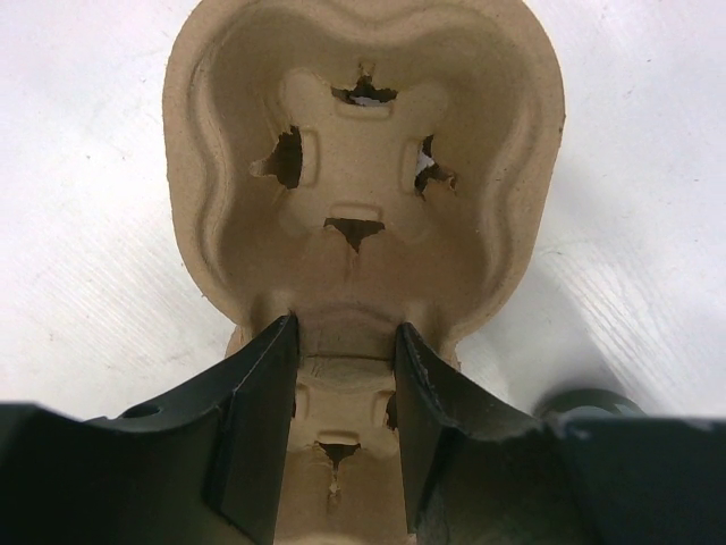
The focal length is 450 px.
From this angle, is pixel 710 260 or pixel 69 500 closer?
pixel 69 500

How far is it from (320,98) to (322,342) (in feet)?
0.24

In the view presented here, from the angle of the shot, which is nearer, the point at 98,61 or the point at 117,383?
the point at 98,61

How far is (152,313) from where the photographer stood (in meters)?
0.26

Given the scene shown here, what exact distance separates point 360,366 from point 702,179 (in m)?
0.19

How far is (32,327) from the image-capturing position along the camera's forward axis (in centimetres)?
27.2

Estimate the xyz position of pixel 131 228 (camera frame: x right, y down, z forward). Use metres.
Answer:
(-0.125, -0.027, 0.242)

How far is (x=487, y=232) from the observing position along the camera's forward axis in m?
0.12

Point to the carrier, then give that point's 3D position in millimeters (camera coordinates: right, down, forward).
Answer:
(363, 204), at (1, -23, 140)

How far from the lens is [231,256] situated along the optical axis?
0.13 m

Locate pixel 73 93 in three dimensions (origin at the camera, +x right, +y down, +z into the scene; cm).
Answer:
(-14.2, -9.1, 21.7)

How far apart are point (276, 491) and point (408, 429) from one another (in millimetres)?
40

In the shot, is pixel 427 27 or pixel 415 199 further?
pixel 415 199

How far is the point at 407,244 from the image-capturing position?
14.3 centimetres

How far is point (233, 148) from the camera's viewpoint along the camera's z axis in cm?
11.6

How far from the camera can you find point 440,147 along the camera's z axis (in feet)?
0.44

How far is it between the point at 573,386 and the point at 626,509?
25.4 centimetres

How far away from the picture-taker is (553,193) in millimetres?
216
